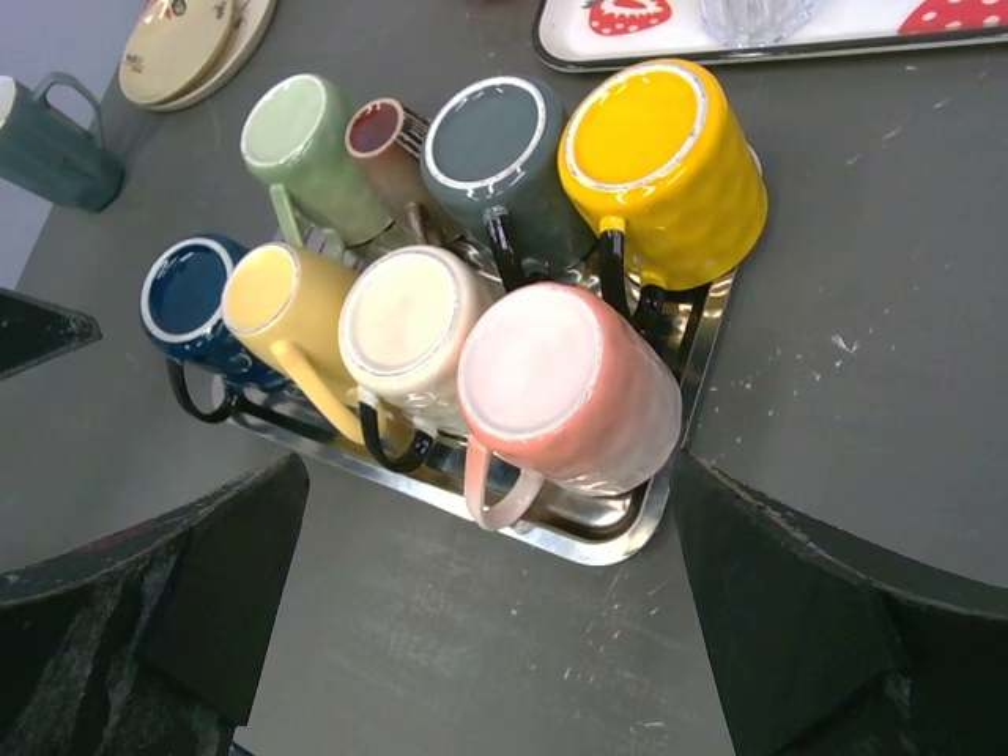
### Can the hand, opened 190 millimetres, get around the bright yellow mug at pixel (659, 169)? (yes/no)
yes

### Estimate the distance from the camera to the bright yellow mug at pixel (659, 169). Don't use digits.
two hundred seventy-two millimetres

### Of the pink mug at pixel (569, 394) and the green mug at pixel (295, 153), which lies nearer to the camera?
the pink mug

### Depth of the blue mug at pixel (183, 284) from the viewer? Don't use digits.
three hundred ninety-one millimetres

